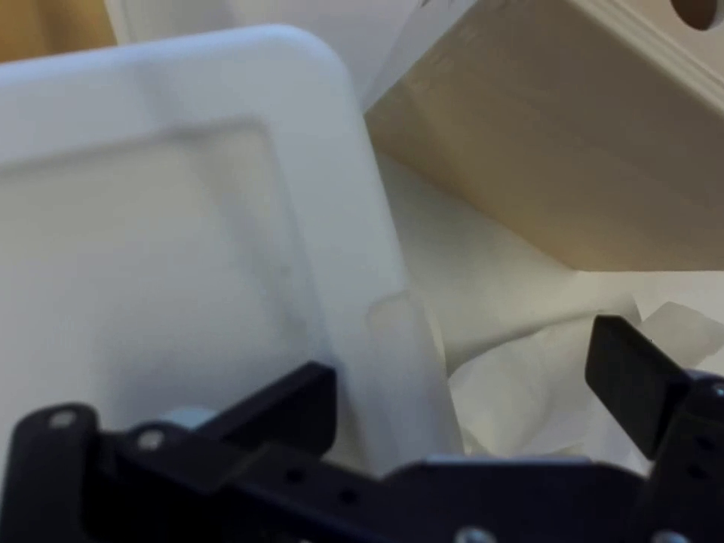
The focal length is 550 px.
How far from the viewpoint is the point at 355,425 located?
0.144 meters

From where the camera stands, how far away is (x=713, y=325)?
0.287 m

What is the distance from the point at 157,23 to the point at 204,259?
14.6 cm

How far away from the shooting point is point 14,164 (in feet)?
0.409

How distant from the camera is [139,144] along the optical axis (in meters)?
0.132

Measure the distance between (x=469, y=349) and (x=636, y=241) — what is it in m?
0.089

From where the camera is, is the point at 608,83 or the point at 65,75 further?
the point at 608,83

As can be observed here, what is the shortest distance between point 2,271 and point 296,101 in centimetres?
8.2

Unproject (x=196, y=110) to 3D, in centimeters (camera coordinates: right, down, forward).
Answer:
(-4.1, -3.9, 13.4)

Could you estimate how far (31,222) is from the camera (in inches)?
5.03

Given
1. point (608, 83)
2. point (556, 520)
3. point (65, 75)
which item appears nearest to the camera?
point (556, 520)

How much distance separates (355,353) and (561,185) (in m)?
0.113

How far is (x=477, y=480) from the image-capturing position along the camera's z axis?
9.1 cm

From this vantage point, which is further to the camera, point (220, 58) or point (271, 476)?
point (220, 58)

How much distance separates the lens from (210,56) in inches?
5.25

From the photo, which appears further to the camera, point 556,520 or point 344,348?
point 344,348

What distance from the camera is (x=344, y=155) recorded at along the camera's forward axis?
0.143 metres

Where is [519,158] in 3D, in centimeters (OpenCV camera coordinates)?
(5.7, -4.1, 20.5)

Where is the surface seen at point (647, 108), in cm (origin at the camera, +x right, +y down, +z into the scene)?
(7.4, -4.2, 14.8)

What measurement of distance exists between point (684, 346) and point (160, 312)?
10.00 inches

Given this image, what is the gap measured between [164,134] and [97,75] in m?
0.019

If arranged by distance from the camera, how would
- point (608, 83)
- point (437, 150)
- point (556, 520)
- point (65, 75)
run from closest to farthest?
point (556, 520) → point (65, 75) → point (608, 83) → point (437, 150)

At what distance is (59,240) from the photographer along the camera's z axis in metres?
0.130
